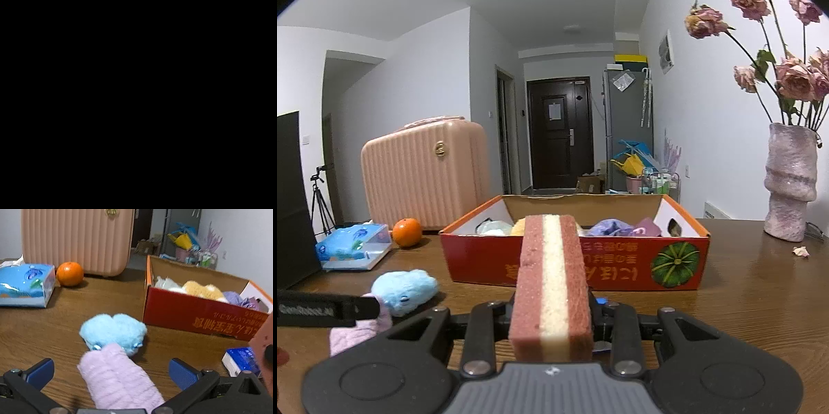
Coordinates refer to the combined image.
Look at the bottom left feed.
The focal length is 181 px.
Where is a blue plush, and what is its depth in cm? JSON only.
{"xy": [113, 331], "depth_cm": 22.3}
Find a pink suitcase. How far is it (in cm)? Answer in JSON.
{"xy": [78, 228], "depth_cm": 39.9}
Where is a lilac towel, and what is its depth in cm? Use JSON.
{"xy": [120, 381], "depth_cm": 14.7}
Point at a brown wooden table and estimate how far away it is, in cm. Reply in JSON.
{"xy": [4, 332], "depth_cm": 25.4}
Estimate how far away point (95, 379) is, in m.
0.15
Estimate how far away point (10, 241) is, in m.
2.62
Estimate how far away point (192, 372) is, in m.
0.10
